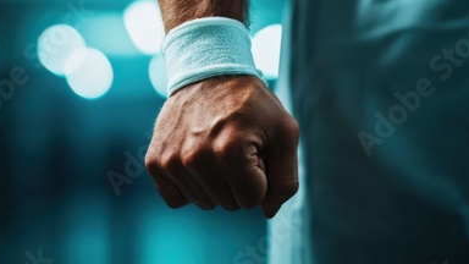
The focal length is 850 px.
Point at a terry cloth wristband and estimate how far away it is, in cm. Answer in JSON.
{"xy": [207, 51], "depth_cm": 60.6}
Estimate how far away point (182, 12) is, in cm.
63.4
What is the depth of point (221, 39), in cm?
60.9
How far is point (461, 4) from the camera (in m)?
0.683
